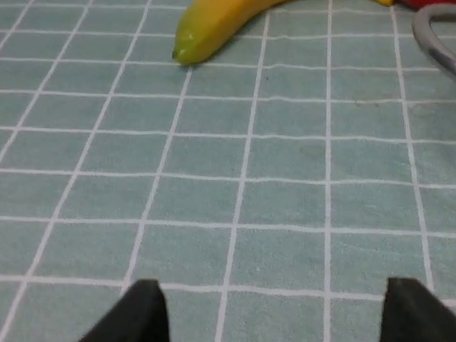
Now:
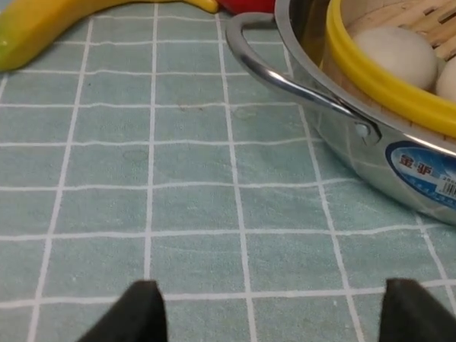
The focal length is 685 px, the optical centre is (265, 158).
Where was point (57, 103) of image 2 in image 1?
[237, 96]
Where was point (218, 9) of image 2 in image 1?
[393, 1]
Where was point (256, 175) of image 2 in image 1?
[436, 175]
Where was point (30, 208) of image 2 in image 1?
[215, 197]
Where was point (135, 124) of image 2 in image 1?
[312, 119]
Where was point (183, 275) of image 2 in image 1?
[364, 274]
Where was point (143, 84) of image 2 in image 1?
[319, 78]
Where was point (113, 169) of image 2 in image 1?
[293, 162]
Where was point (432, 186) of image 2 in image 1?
out of view
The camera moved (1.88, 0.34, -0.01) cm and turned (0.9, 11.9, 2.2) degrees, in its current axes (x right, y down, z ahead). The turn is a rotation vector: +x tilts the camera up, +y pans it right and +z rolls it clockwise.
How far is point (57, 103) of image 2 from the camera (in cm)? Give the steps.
In image 1: (237, 96)
Lens distortion: small
Corrected for the turn = (237, 96) rotated by (-0.9, -11.9, -2.2) degrees = (89, 109)
Disparity in x = 89 - 57 = 32 px
Pixels from centre = 89 - 265 = -176 px
Depth = (focal length * move right - pixels from centre * move ahead) / disparity = (685 * 1.88 - (-176) * (-0.01)) / 32 = (1287.8 - 1.76) / 32 = 1286.04 / 32 = 40.2 cm
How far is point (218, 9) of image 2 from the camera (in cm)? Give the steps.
In image 1: (393, 1)
Lens distortion: small
Corrected for the turn = (393, 1) rotated by (-0.9, -11.9, -2.2) degrees = (243, 13)
Disparity in x = 243 - 218 = 25 px
Pixels from centre = 243 - 265 = -22 px
Depth = (focal length * move right - pixels from centre * move ahead) / disparity = (685 * 1.88 - (-22) * (-0.01)) / 25 = (1287.8 - 0.22) / 25 = 1287.58 / 25 = 51.5 cm
